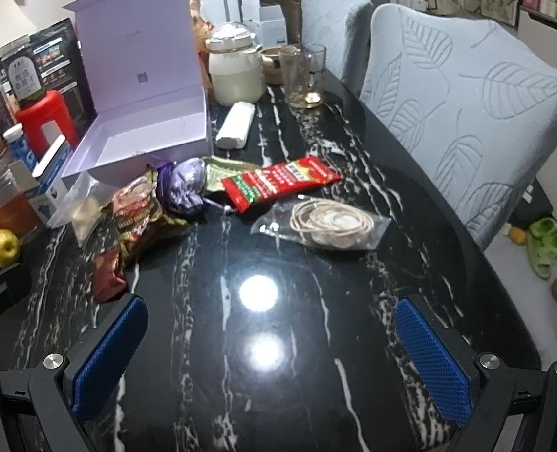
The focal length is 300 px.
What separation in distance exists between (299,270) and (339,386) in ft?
0.380

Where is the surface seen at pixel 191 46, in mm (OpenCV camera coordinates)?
(-157, -321, 455)

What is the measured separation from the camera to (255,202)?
32.4 cm

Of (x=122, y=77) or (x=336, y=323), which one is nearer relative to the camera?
(x=336, y=323)

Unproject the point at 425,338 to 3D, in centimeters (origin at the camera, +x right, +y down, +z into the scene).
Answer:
(4.8, 3.7, 8.5)

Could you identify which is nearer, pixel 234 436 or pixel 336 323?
pixel 234 436

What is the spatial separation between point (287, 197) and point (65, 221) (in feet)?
0.916

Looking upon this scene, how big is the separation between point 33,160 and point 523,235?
1775 millimetres

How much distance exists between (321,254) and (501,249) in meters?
1.336

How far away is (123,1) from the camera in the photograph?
0.370 meters

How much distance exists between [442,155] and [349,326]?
0.305 m

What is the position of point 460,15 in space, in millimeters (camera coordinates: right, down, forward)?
(1329, -1480, 1471)

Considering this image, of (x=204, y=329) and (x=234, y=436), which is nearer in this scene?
(x=234, y=436)

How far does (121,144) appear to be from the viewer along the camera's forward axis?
1.600 ft

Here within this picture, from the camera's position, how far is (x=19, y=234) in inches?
12.31

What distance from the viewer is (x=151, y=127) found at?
0.519m

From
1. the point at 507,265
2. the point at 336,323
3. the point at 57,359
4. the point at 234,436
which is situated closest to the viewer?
the point at 57,359

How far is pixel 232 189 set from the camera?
34.0cm

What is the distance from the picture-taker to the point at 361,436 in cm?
17.1

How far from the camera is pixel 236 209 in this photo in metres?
0.343

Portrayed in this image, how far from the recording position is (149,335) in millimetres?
240

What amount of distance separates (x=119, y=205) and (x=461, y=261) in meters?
0.364

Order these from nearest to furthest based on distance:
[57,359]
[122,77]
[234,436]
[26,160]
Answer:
[57,359] → [234,436] → [26,160] → [122,77]
